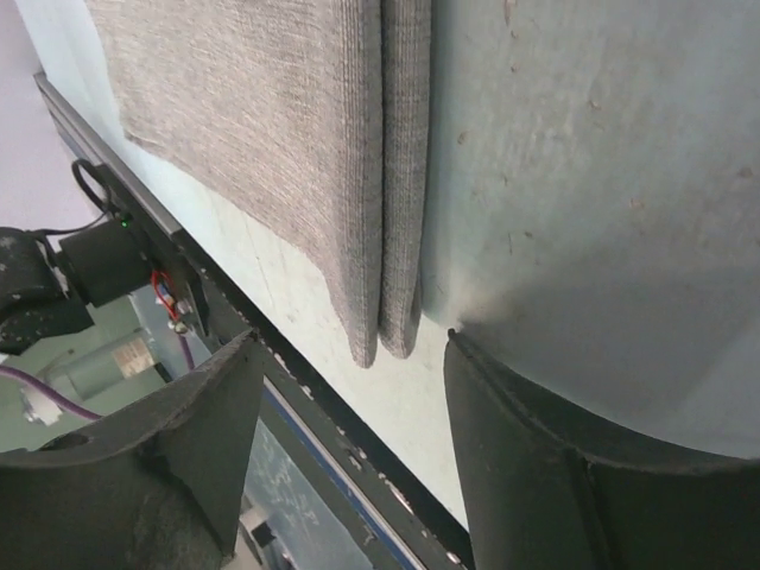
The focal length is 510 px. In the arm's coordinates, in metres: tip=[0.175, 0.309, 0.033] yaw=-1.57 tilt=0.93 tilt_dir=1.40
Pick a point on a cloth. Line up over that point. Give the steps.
Cloth: at (271, 88)
Going straight down, the gripper lands at: (389, 321)
Offset right in the picture ≈ -0.070 m
Offset up in the picture ≈ 0.048 m
Picture right, in the arm's axes = (cos(yaw), sin(yaw)) = (cos(-1.57), sin(-1.57)) = (0.001, -1.000)
Picture up, in the arm's axes = (-sin(yaw), cos(yaw)) = (1.000, 0.001)
Move = offset right × picture right + offset up × picture up = -0.070 × (0.001, -1.000) + 0.048 × (1.000, 0.001) = (0.048, 0.070) m
Target = tip + move = (0.175, 0.309) + (0.048, 0.070) = (0.223, 0.379) m
Length of the move = √(0.048² + 0.070²) = 0.085 m
Lined up already (within 0.02 m)? 0.085 ≥ 0.02, so no
